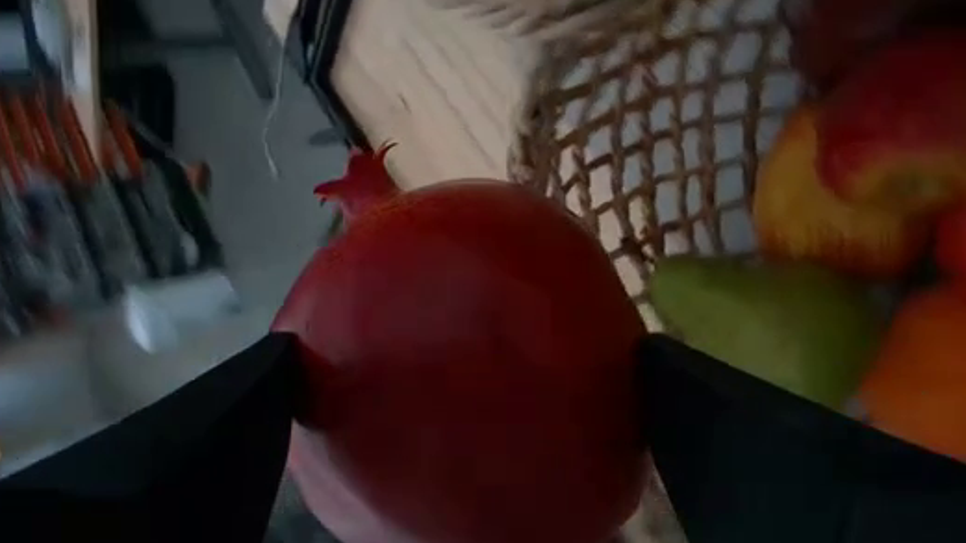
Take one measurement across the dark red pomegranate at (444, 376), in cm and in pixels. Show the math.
Real size ≈ 6.6 cm
Edge pixels: (271, 326), (638, 432)
Size in pixels = √((638 − 271)² + (432 − 326)²) = 382 px
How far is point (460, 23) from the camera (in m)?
0.522
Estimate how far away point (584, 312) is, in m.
0.097
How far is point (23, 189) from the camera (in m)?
4.046
